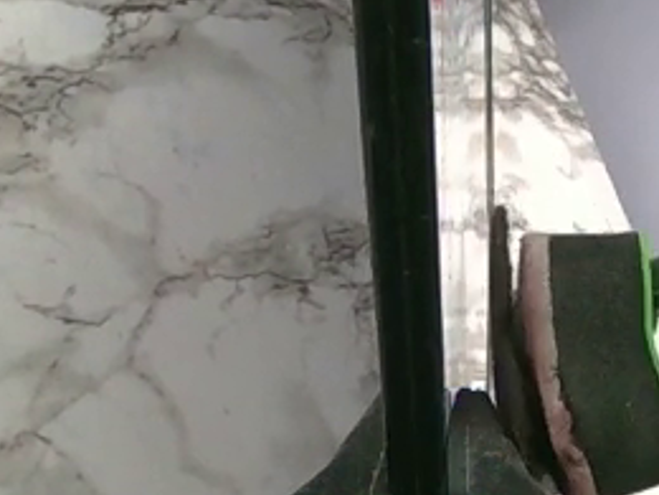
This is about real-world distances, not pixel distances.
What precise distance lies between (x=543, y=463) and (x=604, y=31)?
2.089 feet

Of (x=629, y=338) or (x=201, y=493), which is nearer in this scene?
(x=629, y=338)

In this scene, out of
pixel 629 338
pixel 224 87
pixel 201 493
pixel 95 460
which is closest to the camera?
pixel 629 338

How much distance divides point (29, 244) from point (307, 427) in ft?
0.384

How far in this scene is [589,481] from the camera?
118mm

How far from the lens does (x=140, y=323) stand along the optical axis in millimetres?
329

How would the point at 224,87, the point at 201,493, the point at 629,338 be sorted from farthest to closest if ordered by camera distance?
the point at 224,87 → the point at 201,493 → the point at 629,338

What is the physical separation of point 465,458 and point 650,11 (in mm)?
641

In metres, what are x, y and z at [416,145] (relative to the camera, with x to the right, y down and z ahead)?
(0.007, -0.008, 0.081)

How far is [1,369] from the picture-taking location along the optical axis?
28.8 cm

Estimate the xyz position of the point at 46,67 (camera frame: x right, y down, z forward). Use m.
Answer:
(-0.091, -0.059, 0.345)

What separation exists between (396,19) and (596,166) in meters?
0.629

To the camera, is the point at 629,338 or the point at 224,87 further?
the point at 224,87

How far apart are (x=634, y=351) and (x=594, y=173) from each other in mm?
570

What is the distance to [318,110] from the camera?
1.479ft

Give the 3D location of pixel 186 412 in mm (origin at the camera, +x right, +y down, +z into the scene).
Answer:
(-45, 53, 327)

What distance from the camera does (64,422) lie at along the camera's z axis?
0.967 feet

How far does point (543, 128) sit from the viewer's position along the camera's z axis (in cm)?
63.3

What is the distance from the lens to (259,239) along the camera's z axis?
0.387 meters

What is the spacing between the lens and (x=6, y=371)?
0.946ft

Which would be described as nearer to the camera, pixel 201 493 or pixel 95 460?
pixel 95 460

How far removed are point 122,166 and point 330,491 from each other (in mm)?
264

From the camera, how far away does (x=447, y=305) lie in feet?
0.318
